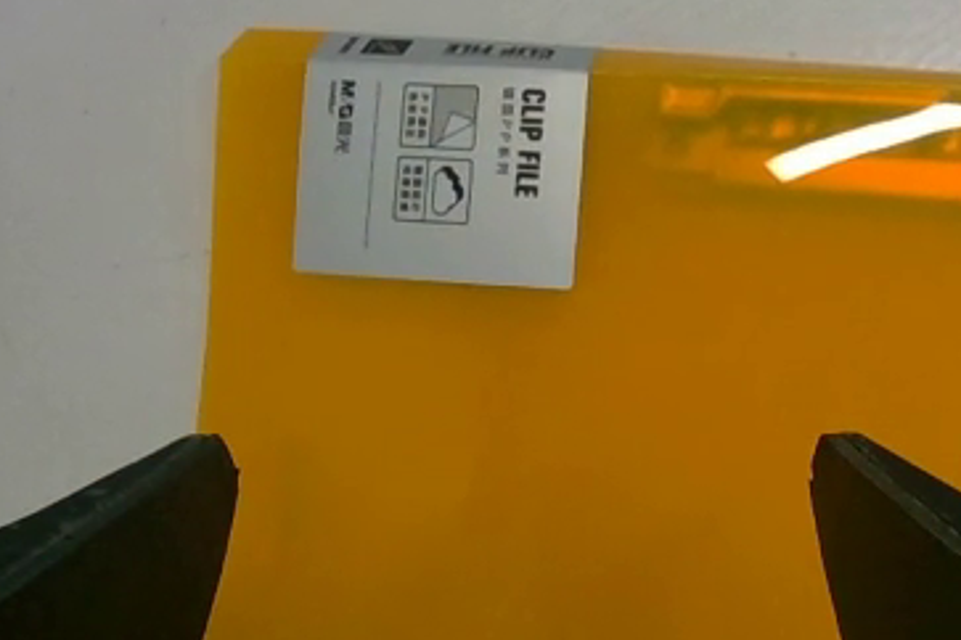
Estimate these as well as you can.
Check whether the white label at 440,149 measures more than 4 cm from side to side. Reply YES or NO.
YES
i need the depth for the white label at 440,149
The camera is 24.9 cm from the white label at 440,149.
